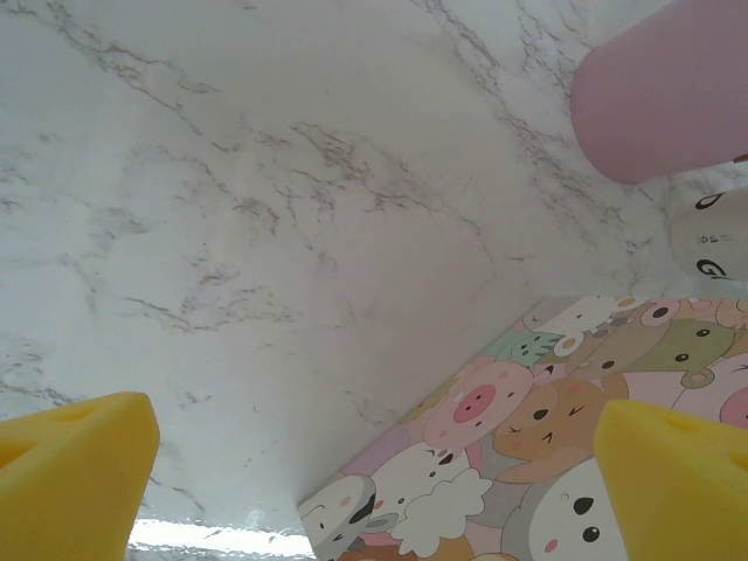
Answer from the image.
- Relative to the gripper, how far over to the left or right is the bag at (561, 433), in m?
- 0.077 meters to the right
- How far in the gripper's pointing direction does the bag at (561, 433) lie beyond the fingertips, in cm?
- 6.7 centimeters
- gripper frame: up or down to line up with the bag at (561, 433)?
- down
